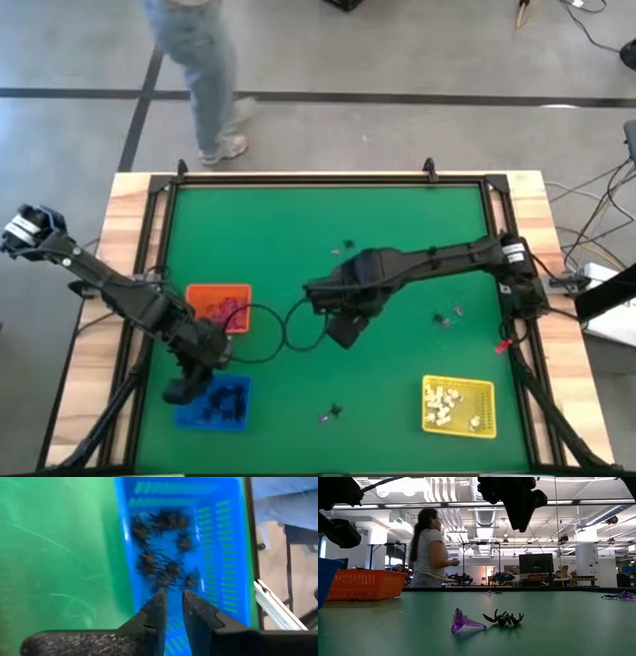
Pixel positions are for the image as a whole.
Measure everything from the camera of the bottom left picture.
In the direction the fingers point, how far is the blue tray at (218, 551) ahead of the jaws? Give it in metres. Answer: 0.073 metres
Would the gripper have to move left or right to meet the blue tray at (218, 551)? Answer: right
